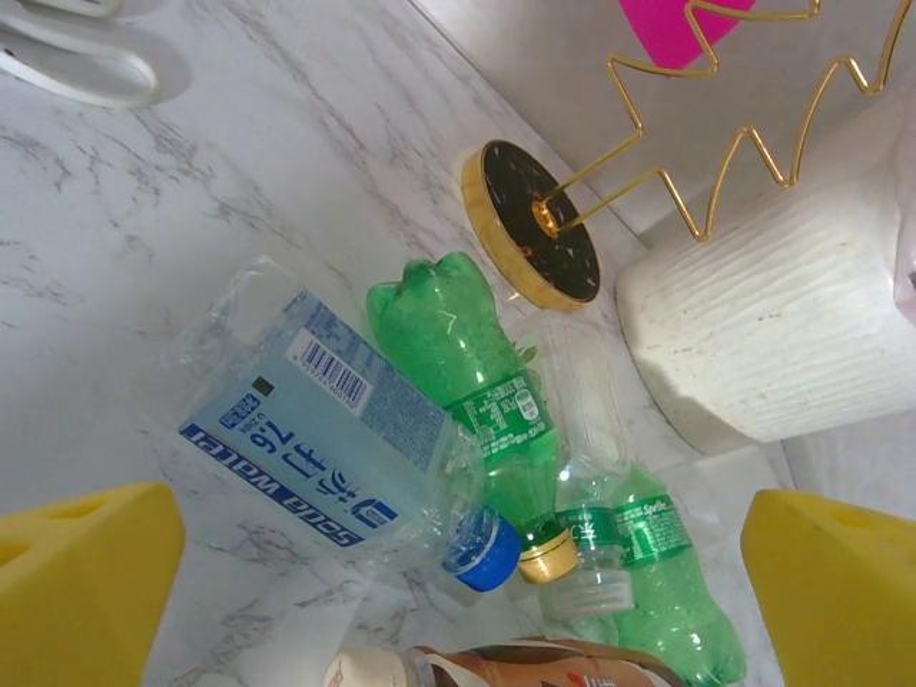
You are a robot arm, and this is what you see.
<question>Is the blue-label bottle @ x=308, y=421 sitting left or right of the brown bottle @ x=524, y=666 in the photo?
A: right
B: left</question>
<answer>B</answer>
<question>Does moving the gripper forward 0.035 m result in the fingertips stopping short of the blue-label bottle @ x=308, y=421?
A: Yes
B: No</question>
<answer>A</answer>
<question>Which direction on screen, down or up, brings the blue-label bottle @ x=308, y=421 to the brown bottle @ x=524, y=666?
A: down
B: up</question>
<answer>A</answer>
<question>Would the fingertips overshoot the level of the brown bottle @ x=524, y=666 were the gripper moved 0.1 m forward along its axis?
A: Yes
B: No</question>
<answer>A</answer>
